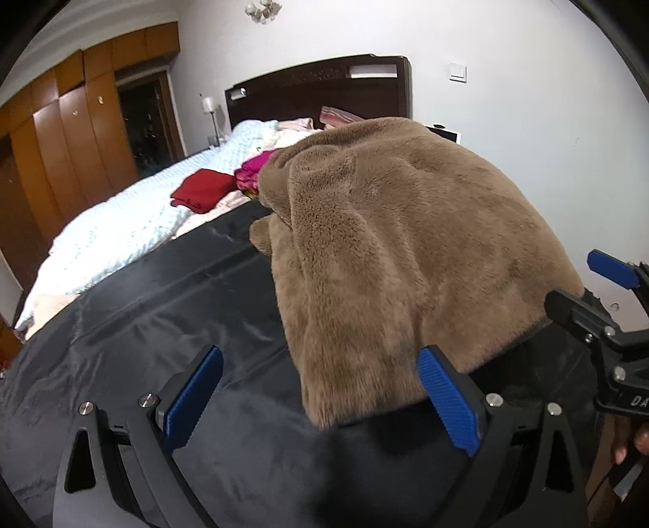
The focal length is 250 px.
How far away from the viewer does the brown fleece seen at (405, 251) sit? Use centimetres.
Close to 14.5 centimetres.
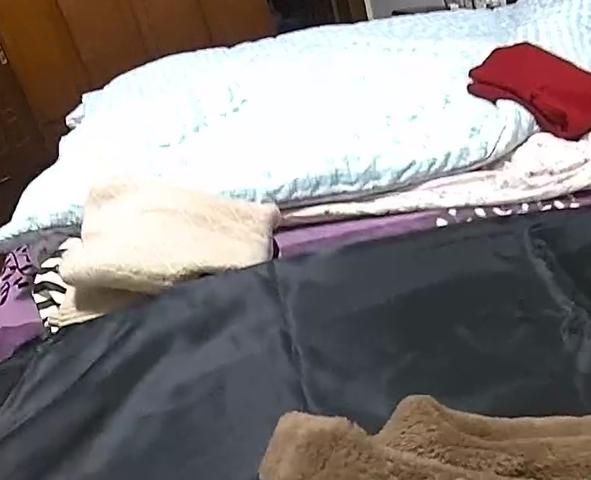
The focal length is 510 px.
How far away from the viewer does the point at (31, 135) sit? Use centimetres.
Close to 321.8 centimetres.
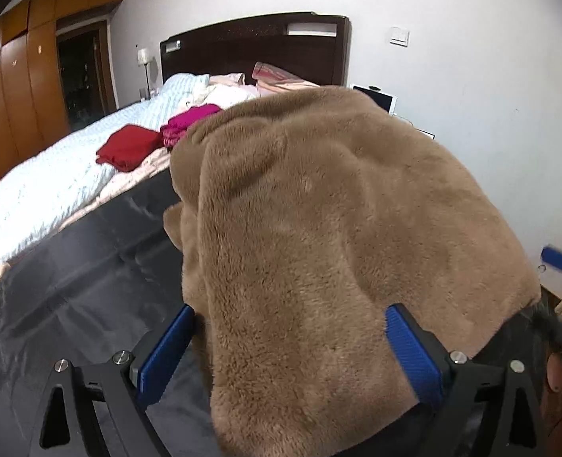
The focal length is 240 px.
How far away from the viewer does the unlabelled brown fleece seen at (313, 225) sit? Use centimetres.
Close to 12.7 centimetres.
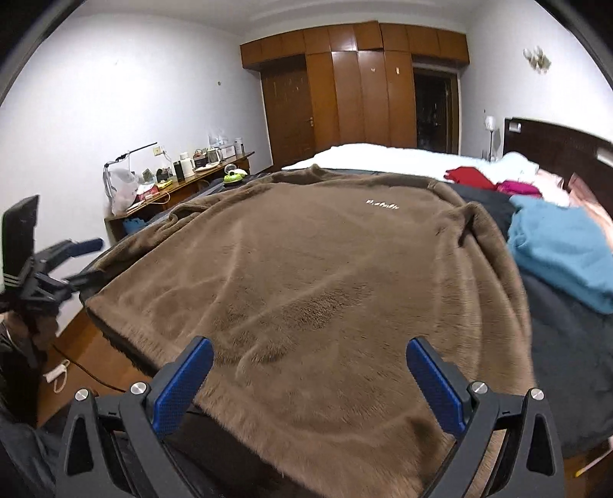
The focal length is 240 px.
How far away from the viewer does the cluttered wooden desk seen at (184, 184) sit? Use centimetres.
Close to 168.0 centimetres.
